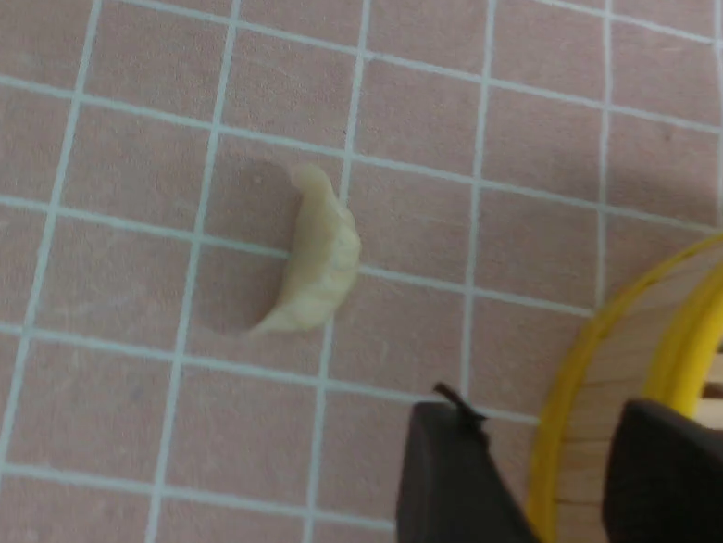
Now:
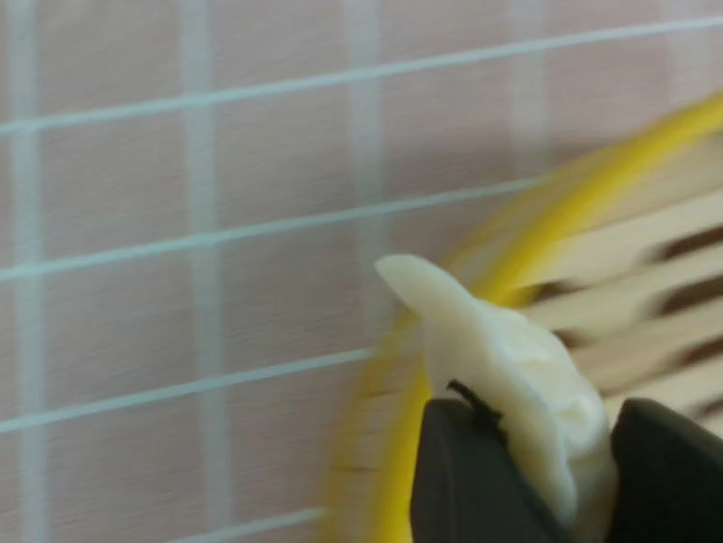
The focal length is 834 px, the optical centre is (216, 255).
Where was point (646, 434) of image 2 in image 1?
on the gripper
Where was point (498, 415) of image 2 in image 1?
on the gripper
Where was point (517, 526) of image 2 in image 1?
on the gripper
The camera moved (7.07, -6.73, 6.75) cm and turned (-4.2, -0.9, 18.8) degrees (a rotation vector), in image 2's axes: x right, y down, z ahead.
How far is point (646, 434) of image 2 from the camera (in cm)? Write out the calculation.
In image 1: it moves with the camera, so can't triangulate
Depth ≈ 10.5 cm
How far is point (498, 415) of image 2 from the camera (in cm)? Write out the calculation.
In image 1: it moves with the camera, so can't triangulate
Depth ≈ 10.8 cm
